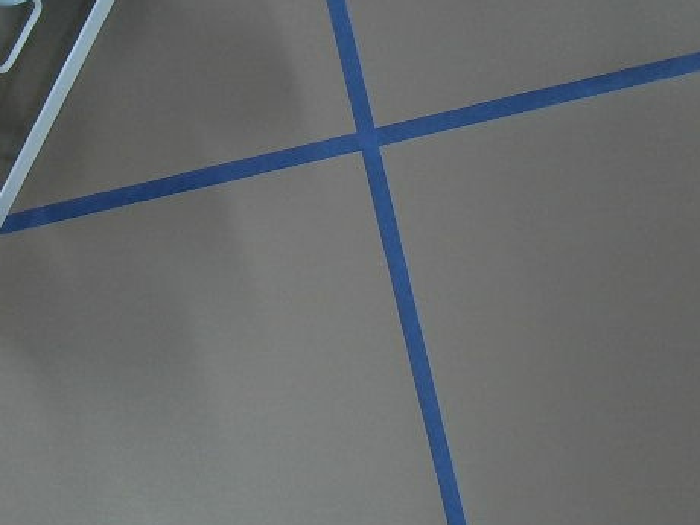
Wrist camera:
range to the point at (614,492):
37.8 cm.
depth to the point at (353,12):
38.5 cm.
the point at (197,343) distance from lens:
39.4 cm.
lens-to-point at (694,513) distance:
37.5 cm.
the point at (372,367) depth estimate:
38.7 cm.
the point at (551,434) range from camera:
38.0 cm.
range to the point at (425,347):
38.5 cm.
